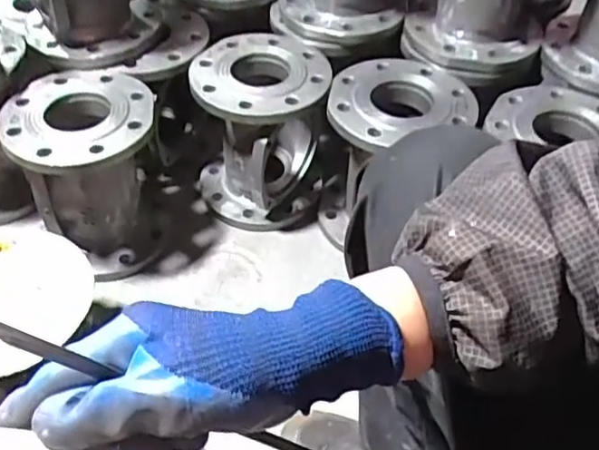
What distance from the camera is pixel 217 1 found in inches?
33.34

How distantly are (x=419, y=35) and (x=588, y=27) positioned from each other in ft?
0.736

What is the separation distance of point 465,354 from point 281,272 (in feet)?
2.067

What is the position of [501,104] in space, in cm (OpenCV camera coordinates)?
(25.9, -15.4, 81.2)

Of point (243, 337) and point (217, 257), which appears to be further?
point (217, 257)

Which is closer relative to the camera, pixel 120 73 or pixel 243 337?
pixel 243 337

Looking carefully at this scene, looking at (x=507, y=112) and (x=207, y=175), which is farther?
(x=207, y=175)

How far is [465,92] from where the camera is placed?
850 mm

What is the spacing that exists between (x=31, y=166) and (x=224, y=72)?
0.911 ft

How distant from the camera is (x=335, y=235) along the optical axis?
3.148ft

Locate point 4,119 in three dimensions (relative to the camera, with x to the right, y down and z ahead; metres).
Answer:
(-0.368, -0.132, 0.765)

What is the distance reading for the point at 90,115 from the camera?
79.2 cm

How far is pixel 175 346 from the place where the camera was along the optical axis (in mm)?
275

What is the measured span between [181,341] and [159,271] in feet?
2.098

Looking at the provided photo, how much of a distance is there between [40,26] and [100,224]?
0.925 ft

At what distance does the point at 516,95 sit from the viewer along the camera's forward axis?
83.5 centimetres

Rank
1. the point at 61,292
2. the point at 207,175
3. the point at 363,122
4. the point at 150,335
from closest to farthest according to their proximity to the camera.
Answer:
the point at 150,335 → the point at 61,292 → the point at 363,122 → the point at 207,175

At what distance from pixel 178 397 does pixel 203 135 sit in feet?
2.748

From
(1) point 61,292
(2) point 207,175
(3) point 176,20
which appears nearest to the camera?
(1) point 61,292

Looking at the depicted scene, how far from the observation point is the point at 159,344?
27.7 centimetres

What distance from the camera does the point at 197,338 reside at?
27.6 centimetres

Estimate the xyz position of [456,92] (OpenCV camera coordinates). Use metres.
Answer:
(0.210, -0.177, 0.845)

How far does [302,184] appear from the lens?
1002mm
